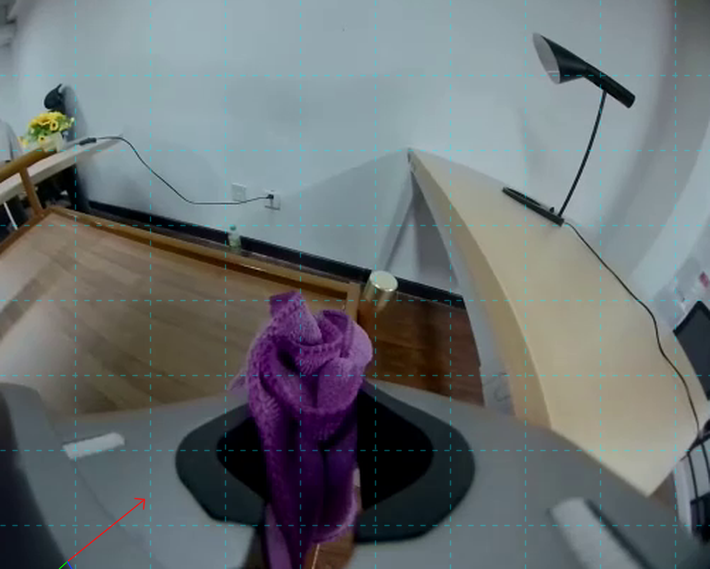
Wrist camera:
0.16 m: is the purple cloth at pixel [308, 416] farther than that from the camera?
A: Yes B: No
B
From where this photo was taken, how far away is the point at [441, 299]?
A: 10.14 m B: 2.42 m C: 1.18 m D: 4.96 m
C
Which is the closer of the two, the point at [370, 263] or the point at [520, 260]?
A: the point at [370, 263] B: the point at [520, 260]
B
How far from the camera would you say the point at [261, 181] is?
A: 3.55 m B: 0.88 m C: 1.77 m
B
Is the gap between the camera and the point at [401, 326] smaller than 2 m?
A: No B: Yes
B
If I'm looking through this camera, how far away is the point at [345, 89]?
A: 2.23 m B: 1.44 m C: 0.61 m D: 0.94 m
C
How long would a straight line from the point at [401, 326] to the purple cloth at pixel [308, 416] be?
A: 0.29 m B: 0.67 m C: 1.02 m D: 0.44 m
C
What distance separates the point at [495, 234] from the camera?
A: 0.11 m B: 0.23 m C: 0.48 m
B
